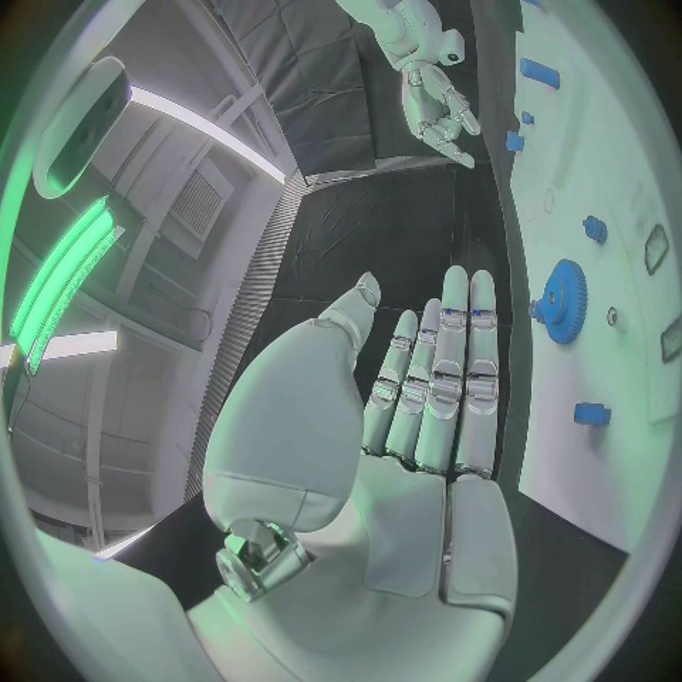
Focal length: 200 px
Compare the depth of point (256, 246) and point (237, 151); which is closer to the camera? Answer: point (237, 151)
Can you tell how far point (350, 174) is from the camera (meters)? No need to be exact. Just the number. Answer: 1.2
Let me know the depth of point (377, 162). Give it in meters. No need to be exact. Just the number. Answer: 1.1
